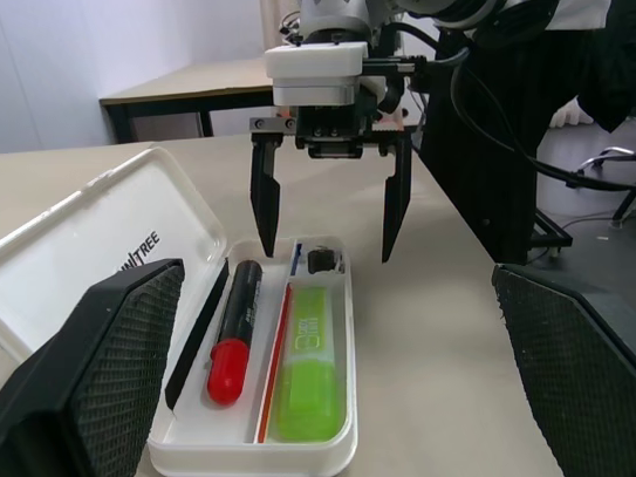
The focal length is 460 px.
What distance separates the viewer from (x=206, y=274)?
1.002 feet

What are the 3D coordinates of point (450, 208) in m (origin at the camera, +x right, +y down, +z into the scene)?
(0.121, -0.028, 0.429)

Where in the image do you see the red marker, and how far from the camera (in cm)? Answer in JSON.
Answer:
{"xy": [237, 329], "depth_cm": 24.8}

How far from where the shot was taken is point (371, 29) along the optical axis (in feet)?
0.904

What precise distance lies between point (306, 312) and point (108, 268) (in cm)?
10.7

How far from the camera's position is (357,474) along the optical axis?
180 millimetres

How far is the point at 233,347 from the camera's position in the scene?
23.4 cm

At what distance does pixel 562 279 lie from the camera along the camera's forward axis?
0.086 meters

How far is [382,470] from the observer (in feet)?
0.594

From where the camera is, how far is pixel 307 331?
243 mm

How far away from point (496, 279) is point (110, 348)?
8.2cm

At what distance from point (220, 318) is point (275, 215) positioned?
0.248 ft

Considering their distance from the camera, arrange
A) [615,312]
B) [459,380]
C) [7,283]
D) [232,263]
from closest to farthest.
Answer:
[615,312] → [7,283] → [459,380] → [232,263]

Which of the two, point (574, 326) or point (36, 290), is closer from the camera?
point (574, 326)

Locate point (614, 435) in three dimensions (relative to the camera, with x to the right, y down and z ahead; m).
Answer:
(0.042, 0.028, 0.064)

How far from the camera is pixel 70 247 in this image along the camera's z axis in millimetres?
208

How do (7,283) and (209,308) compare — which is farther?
(209,308)

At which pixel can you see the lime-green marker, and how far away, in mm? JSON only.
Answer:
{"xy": [312, 363], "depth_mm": 218}

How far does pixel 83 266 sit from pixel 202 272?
0.328 ft
